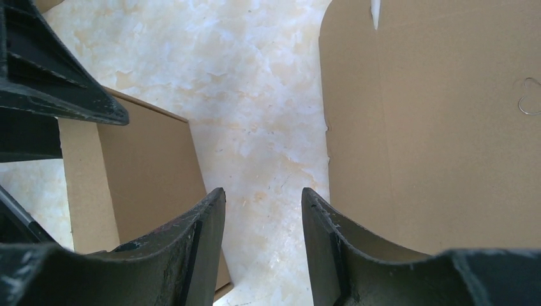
camera proximity point (430, 50) vs point (237, 92) - Point (430, 50)
farther from camera (point (32, 65) vs point (284, 85)) - Point (284, 85)
point (284, 85) ↔ point (390, 152) distance - 13.4 centimetres
distance from camera to point (11, 116) - 21.2 centimetres
